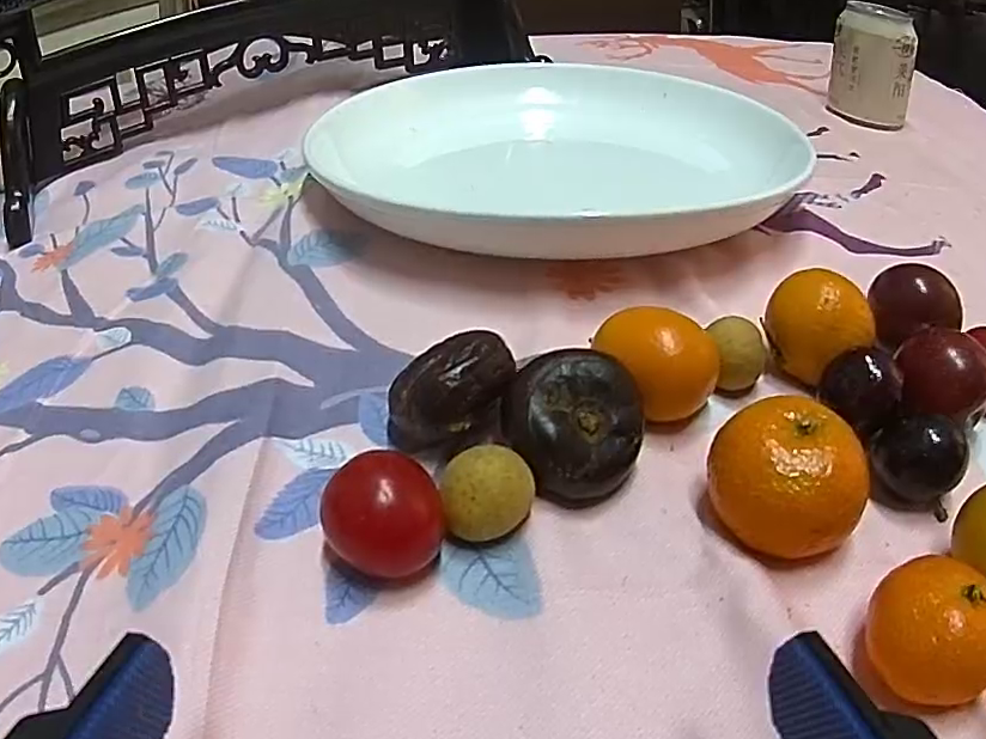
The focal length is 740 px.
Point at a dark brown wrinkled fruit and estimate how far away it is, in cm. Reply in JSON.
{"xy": [444, 395], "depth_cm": 20.5}
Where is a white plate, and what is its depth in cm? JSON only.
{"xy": [511, 157], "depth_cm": 38.3}
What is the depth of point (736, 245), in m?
0.310
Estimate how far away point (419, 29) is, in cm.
50.2
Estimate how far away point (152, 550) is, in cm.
19.6
